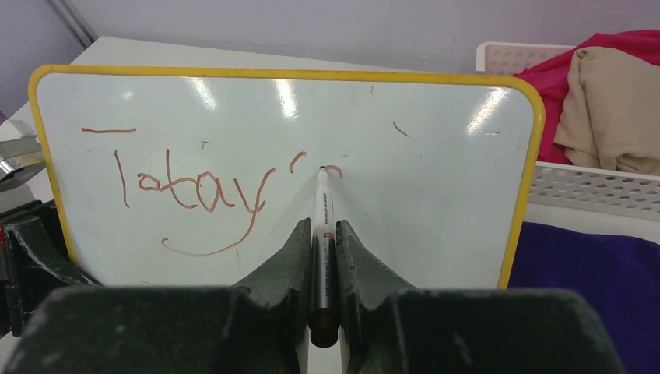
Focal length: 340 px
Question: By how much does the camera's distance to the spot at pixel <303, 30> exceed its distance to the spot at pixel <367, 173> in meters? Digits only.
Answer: 0.368

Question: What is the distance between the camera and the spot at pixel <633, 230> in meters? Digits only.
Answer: 0.374

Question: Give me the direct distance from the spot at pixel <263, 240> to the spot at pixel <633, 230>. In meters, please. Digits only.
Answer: 0.409

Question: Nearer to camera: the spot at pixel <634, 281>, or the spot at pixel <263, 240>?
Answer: spot at pixel <263, 240>

